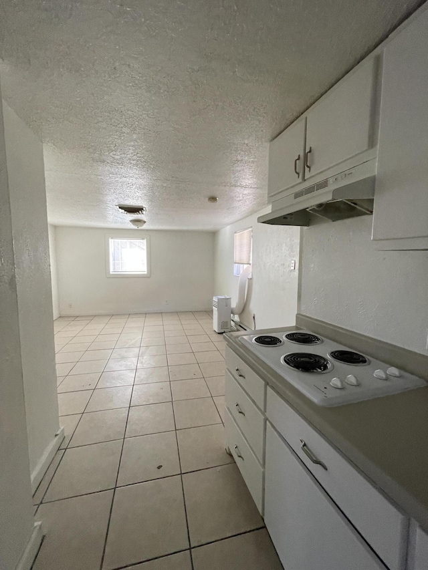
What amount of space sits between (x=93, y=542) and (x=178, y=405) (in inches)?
43.9

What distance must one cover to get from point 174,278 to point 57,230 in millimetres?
2890

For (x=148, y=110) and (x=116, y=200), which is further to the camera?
(x=116, y=200)

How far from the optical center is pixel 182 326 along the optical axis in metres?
4.96

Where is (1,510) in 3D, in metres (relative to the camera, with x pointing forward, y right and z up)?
(0.90, -0.80, -0.85)

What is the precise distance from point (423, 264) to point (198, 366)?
2606 millimetres

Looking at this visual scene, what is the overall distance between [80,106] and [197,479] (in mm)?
2246

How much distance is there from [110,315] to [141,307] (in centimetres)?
75

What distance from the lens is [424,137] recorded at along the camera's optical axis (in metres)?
0.74

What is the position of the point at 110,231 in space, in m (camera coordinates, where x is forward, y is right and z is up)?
(5.76, -2.51, 1.29)

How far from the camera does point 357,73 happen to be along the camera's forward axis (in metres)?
0.95

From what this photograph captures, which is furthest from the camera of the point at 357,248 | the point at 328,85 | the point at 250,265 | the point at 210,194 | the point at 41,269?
the point at 250,265

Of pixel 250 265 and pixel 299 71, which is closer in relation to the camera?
pixel 299 71

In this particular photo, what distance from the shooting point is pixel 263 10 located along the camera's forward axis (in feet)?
2.50

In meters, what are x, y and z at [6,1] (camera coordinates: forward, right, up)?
(0.73, -0.63, 0.87)

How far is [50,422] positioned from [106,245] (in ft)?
15.6

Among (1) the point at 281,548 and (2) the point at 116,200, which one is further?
(2) the point at 116,200

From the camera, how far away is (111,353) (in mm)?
3529

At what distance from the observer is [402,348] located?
42.1 inches

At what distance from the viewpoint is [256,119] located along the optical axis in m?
1.36

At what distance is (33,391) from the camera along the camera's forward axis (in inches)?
57.0

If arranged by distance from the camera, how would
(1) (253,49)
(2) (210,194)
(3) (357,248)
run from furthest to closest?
1. (2) (210,194)
2. (3) (357,248)
3. (1) (253,49)

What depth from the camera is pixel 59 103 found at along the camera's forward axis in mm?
1228
